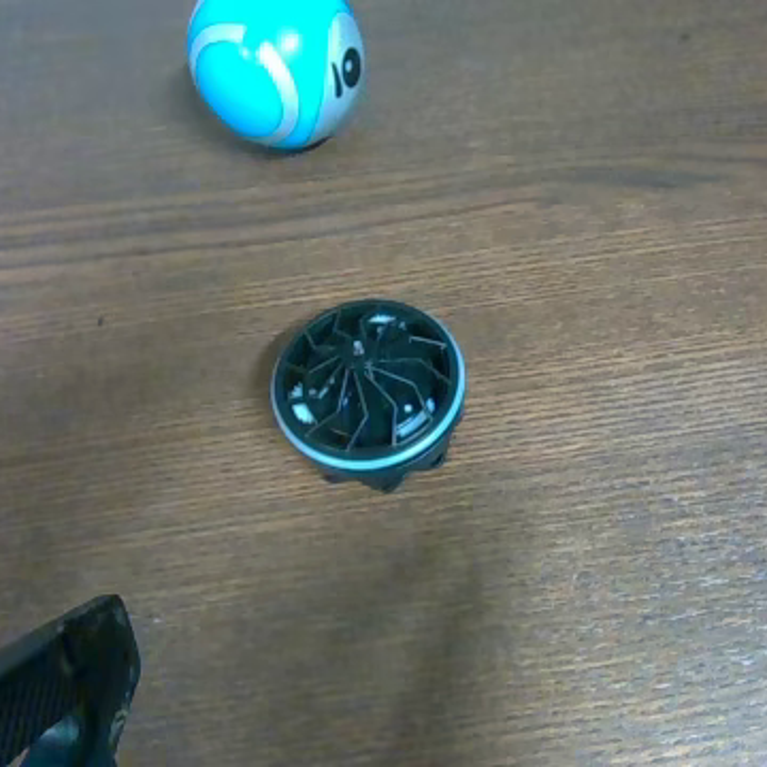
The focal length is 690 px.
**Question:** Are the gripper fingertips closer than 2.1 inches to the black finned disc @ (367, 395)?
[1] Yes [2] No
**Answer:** 2

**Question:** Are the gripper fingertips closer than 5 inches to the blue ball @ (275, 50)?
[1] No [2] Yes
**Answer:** 1

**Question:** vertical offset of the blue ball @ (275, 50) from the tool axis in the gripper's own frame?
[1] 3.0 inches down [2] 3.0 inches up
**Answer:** 2

